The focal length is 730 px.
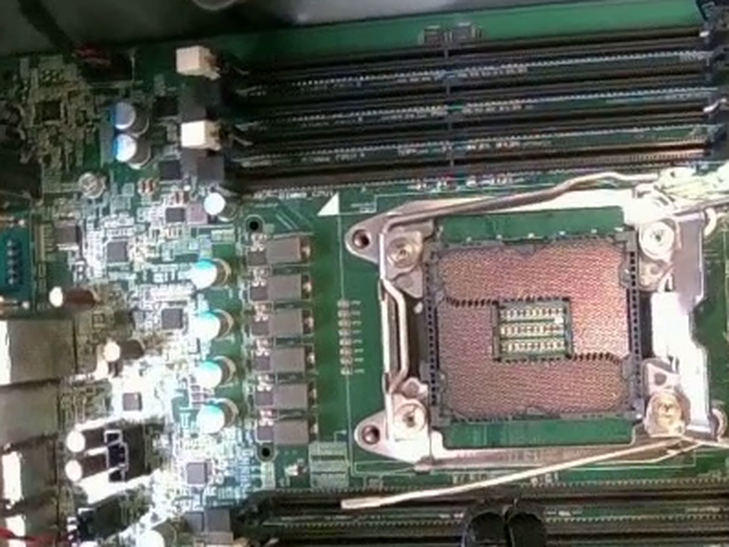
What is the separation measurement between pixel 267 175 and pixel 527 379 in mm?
94

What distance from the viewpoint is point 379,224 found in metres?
0.208

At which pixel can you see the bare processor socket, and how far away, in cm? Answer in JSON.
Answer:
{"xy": [531, 323], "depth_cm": 19.7}

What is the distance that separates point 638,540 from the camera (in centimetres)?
18.4

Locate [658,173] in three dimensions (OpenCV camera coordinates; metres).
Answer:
(0.080, -0.027, 0.190)

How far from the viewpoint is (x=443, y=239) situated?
0.204 metres

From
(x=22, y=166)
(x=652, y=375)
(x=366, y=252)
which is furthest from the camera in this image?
(x=22, y=166)

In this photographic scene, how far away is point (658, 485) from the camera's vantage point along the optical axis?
0.185 meters

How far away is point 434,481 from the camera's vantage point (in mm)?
200

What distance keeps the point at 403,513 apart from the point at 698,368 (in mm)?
90

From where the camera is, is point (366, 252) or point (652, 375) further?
point (366, 252)

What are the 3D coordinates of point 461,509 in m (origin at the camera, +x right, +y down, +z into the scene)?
(0.027, 0.066, 0.196)

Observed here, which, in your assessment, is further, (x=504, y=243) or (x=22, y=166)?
(x=22, y=166)

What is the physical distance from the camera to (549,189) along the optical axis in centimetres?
19.8

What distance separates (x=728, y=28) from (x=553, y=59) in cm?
4.6

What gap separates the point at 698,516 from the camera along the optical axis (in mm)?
182

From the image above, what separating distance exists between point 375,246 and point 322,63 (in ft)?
0.179

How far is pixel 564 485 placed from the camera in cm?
19.2
